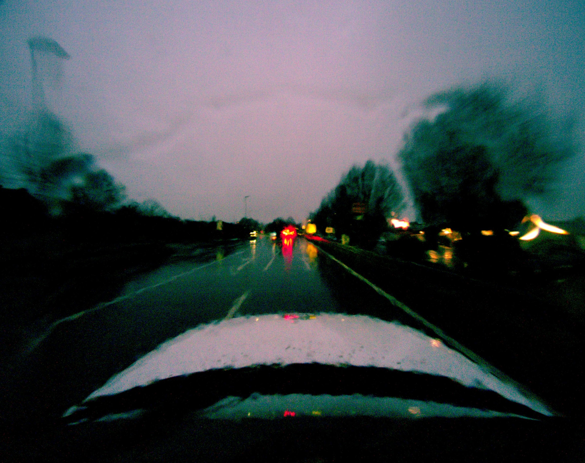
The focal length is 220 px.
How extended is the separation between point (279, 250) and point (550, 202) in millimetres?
28918

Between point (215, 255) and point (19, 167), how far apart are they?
26550 millimetres

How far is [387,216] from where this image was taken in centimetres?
1923

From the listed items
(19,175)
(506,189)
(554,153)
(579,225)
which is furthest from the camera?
(579,225)

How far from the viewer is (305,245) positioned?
53776 millimetres

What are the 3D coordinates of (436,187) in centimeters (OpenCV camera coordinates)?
(528, -161, 829)

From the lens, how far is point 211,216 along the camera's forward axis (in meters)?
35.1

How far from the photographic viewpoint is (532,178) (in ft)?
21.0

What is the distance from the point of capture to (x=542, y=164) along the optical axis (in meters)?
6.64

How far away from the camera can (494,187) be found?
24.6 feet

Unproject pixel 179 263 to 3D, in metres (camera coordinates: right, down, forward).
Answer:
(-17.14, 4.84, 31.94)

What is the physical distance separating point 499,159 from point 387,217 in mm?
12292

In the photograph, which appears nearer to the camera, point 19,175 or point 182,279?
point 182,279

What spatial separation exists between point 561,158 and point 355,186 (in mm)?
12643

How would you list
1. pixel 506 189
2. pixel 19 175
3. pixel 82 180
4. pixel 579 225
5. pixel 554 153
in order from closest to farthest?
pixel 554 153
pixel 506 189
pixel 19 175
pixel 82 180
pixel 579 225

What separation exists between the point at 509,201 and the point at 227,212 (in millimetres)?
33870

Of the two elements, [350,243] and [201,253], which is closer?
[350,243]

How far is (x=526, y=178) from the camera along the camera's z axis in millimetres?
6528

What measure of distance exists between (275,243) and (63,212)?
80.5 ft

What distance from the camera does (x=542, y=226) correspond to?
34.5 m

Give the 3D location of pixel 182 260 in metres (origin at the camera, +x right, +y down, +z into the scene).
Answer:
(-16.76, 4.39, 32.22)

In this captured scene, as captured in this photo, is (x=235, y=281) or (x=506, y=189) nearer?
(x=235, y=281)

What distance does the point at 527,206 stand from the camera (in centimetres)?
680
